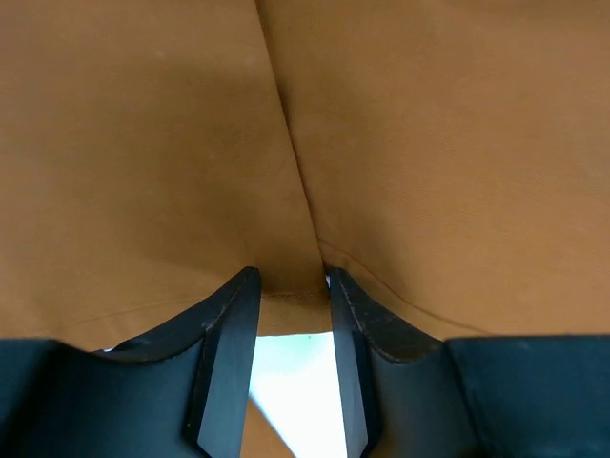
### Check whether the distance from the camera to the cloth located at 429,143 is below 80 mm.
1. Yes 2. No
2

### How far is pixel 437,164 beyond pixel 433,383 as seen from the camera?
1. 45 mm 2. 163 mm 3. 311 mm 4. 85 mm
4

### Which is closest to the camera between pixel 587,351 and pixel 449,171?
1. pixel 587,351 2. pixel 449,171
1

